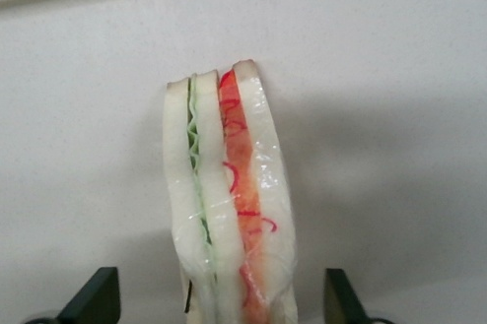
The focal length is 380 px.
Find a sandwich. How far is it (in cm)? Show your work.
Location: (232, 210)
Edges: (172, 233), (293, 220)
Size in pixels = √((293 - 172)² + (233 - 220)²) = 122 px
Actual size ≈ 4.6 cm
Distance from the camera = focal length · actual size / size in pixels = 380 · 4.6 / 122 = 14.3 cm
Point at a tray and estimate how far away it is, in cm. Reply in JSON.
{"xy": [408, 110], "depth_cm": 20.3}
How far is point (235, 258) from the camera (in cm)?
13.5
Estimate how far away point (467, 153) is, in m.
0.209
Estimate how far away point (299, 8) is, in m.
0.190
